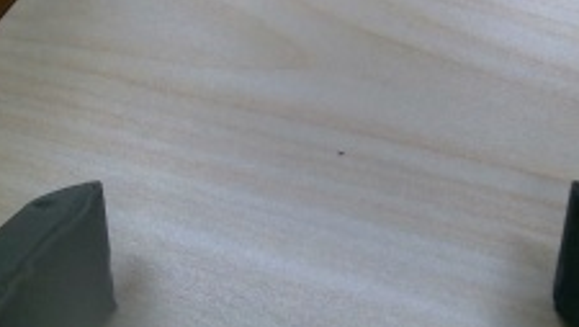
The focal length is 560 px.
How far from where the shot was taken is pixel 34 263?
66mm

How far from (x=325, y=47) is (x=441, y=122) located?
31mm

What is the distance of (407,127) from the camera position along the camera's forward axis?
4.61 inches

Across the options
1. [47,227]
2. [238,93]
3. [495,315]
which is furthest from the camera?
[238,93]

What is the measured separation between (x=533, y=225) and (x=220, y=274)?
0.06m

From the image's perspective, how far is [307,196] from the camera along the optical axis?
0.359 feet

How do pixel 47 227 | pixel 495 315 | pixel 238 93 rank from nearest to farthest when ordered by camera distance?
pixel 47 227 < pixel 495 315 < pixel 238 93

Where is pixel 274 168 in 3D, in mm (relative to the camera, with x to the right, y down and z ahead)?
(-3, 1, 112)

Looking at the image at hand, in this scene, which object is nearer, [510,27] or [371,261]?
[371,261]

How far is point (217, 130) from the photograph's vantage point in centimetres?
11.7

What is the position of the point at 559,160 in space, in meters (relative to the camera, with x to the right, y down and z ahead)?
(0.055, 0.000, 0.113)

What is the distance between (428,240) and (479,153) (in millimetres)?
23

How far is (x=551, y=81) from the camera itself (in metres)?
0.12

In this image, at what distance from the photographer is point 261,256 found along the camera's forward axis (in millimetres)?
103

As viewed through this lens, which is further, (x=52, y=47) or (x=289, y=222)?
(x=52, y=47)

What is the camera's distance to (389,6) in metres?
0.13

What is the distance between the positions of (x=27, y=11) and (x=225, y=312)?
0.09m

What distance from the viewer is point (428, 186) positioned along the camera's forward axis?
110 mm

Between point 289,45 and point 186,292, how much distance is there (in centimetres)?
6.1

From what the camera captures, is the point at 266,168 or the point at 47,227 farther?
the point at 266,168

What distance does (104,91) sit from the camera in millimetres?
122

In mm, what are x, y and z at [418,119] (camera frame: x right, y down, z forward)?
(27, -9, 118)
